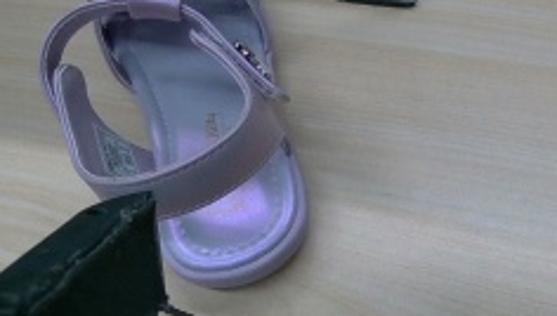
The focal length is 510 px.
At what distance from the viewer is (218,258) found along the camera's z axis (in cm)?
17.3

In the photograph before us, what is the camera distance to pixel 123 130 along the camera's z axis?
23.1 centimetres

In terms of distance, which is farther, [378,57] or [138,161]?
[378,57]

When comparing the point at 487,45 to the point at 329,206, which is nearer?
the point at 329,206

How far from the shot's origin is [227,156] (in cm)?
14.4

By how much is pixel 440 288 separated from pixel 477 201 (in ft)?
0.121

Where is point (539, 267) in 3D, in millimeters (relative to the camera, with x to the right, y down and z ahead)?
(88, 37, 162)

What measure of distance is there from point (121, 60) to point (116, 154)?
2.66 inches

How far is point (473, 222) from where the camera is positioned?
17.6 centimetres

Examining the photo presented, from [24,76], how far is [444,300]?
21.8 cm

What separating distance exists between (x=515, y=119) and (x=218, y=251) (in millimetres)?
126

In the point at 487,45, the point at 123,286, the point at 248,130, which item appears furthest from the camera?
the point at 487,45

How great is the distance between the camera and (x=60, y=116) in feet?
0.539

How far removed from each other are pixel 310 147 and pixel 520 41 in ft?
0.350

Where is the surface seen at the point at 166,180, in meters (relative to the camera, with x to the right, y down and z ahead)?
(-0.030, 0.006, 0.144)

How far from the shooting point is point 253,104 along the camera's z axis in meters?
0.152

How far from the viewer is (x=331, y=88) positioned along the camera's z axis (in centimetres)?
22.3

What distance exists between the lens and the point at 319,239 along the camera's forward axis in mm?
184

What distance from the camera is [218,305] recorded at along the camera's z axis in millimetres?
178

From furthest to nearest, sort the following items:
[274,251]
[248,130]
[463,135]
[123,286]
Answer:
[463,135] → [274,251] → [248,130] → [123,286]

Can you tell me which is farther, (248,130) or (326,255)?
(326,255)

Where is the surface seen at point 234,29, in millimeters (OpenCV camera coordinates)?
(-18, -56, 231)
